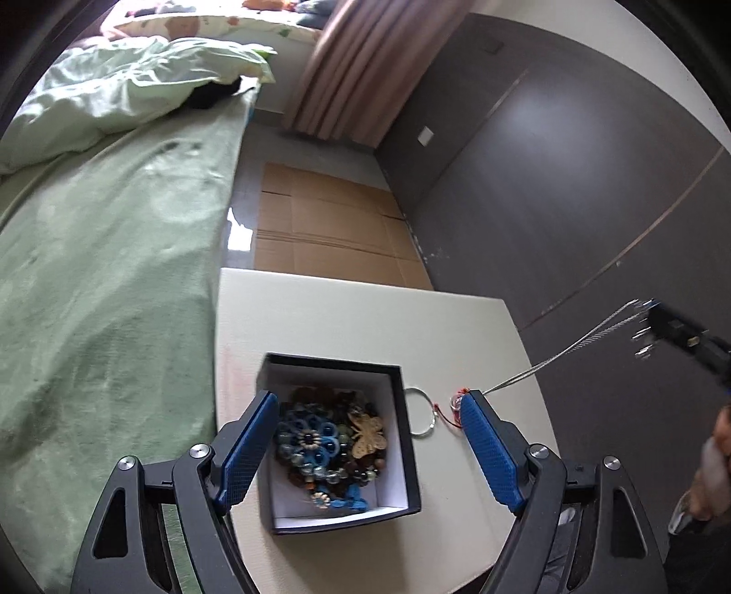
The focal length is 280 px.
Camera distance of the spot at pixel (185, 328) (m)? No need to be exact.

About 0.21 m

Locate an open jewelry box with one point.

(402, 438)

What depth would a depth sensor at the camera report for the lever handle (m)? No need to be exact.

I can't answer that: there isn't a lever handle in the photo.

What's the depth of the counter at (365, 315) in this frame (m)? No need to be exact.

About 0.30 m

